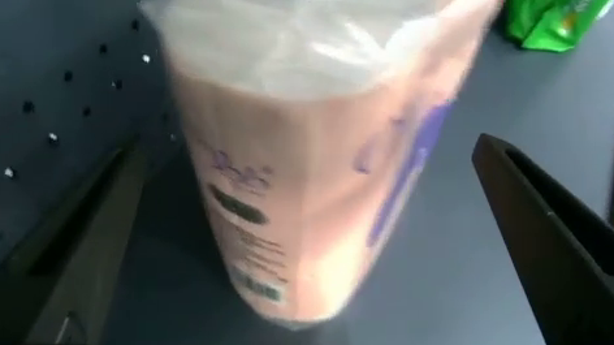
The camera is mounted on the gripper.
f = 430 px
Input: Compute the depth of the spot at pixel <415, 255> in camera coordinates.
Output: 274 millimetres.
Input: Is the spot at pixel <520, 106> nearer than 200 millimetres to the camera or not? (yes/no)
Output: No.
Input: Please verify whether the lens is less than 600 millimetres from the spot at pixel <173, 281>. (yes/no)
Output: Yes.
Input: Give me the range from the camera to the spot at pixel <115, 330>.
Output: 244 millimetres.
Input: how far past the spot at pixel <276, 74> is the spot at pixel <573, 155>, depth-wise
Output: 219 millimetres.
